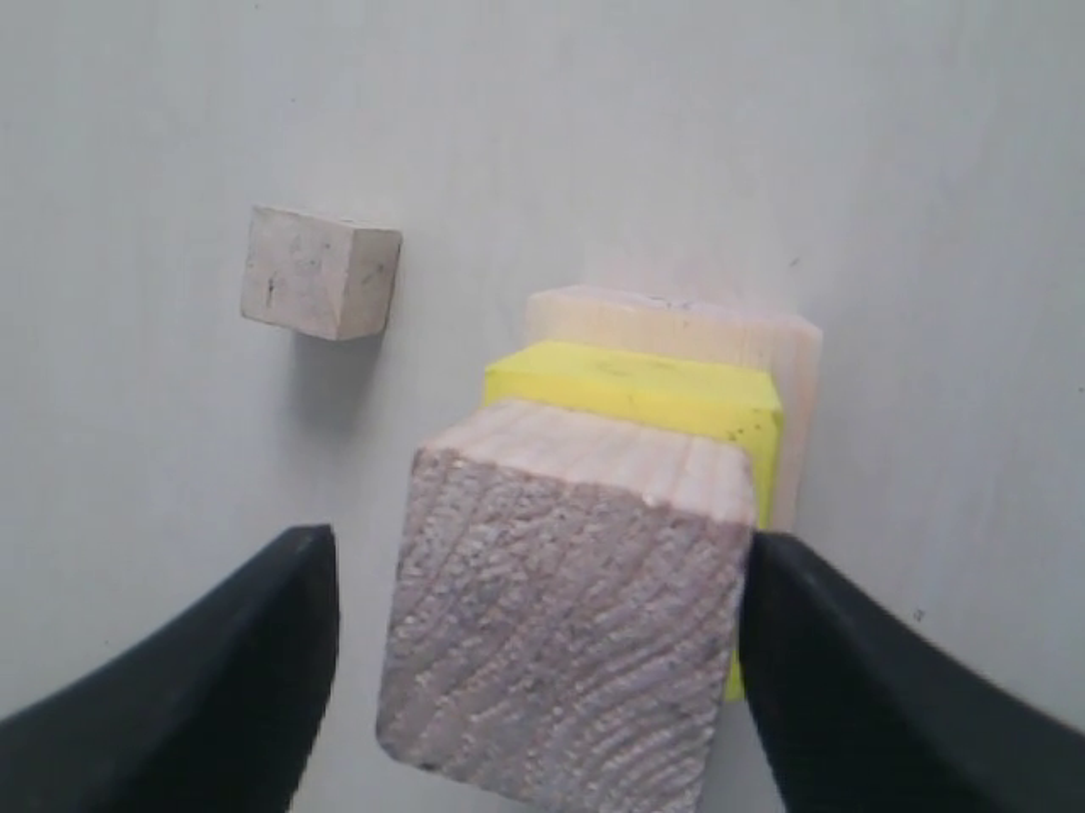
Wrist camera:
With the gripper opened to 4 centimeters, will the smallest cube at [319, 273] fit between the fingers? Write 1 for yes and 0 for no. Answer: 0
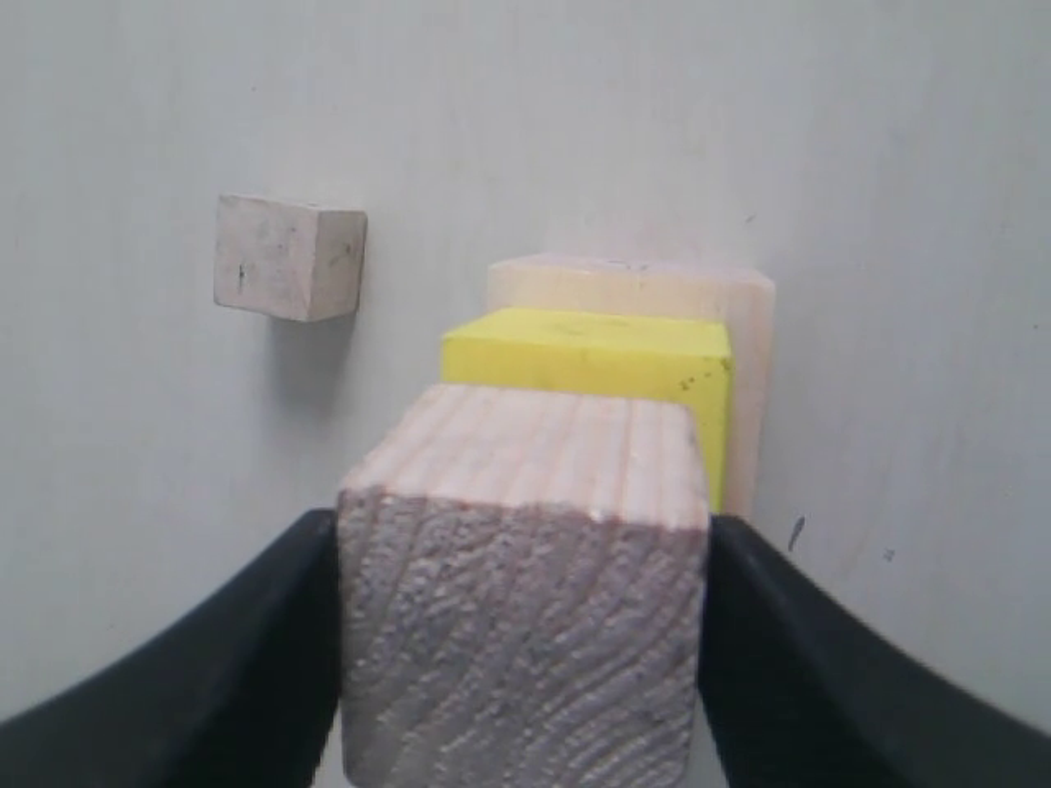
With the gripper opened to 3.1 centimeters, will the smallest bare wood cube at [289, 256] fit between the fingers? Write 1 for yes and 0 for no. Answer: 0
